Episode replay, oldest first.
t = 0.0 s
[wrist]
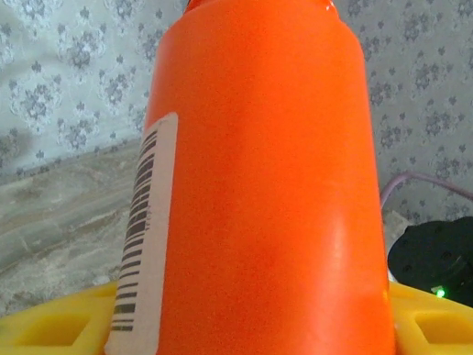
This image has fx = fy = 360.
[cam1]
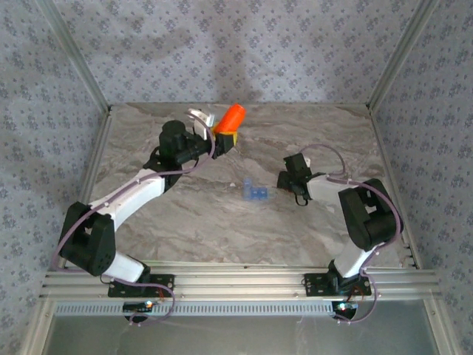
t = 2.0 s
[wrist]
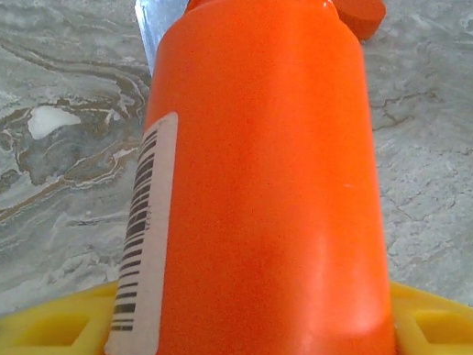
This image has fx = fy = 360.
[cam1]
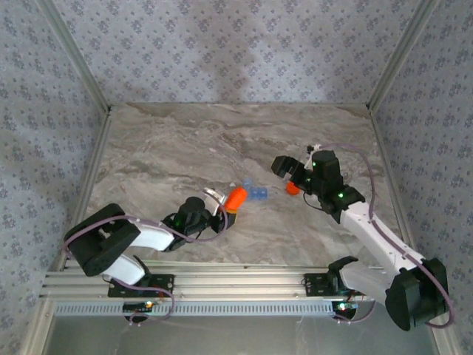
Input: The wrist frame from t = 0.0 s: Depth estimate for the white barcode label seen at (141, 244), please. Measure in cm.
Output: 6.1
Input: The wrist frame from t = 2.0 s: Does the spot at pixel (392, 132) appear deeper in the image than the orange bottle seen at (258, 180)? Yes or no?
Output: Yes
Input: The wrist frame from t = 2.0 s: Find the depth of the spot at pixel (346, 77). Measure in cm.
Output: 7.1
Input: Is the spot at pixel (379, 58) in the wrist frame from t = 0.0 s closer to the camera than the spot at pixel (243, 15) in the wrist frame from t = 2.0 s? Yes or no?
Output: No
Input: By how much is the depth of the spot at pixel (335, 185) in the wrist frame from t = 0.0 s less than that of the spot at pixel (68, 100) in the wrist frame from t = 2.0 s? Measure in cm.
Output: 11.5
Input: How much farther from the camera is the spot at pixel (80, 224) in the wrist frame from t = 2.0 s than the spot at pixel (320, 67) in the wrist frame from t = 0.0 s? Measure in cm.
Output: 7.7
